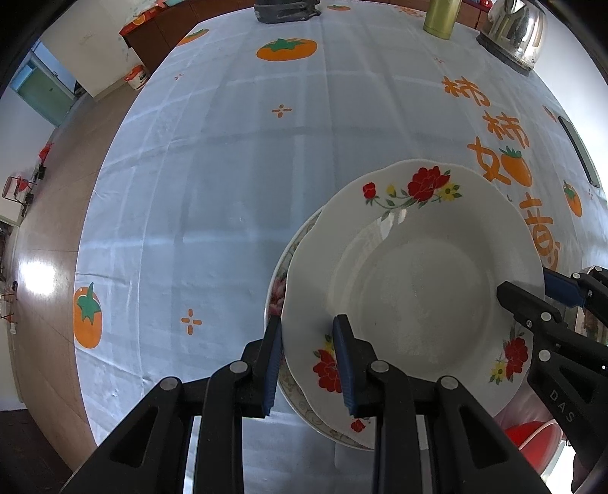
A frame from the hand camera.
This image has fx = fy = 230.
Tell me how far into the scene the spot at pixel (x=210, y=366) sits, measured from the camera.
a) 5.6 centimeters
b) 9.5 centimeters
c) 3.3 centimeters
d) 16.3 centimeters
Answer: d
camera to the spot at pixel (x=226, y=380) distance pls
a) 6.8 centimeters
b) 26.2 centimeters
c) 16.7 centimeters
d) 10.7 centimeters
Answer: a
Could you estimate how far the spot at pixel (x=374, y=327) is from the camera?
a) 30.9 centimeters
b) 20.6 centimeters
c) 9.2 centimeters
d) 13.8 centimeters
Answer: d
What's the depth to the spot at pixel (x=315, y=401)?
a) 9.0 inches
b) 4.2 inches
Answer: b
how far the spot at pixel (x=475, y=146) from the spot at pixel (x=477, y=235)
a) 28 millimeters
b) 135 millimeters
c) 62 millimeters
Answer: b
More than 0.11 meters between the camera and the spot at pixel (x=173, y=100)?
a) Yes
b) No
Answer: a
